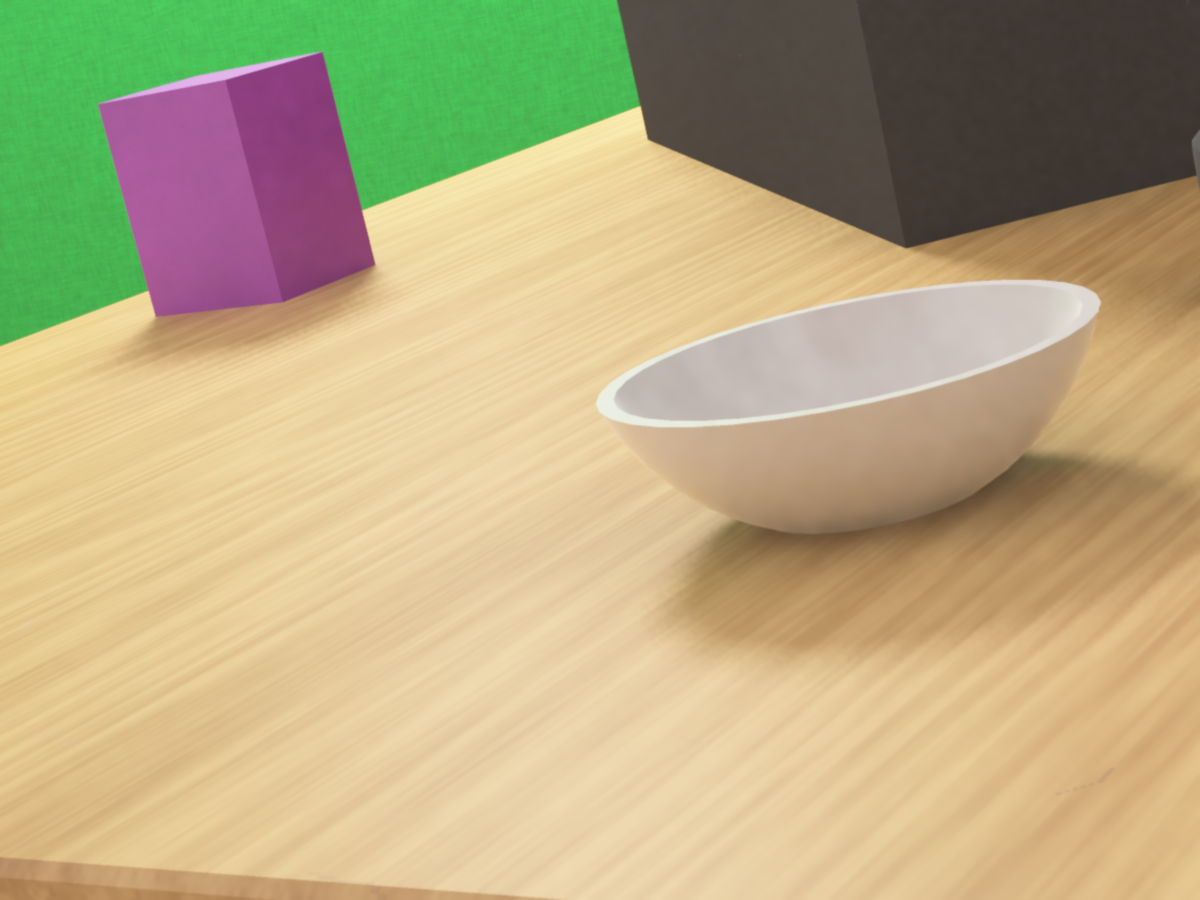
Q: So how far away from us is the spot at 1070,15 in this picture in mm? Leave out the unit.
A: 634
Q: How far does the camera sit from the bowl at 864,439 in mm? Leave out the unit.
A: 373
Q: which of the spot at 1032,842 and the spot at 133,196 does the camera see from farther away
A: spot at 133,196
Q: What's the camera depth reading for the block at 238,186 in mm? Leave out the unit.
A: 797
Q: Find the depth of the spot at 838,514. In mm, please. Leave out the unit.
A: 389
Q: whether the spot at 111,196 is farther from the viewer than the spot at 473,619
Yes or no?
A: Yes.
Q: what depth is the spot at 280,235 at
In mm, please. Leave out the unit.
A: 802
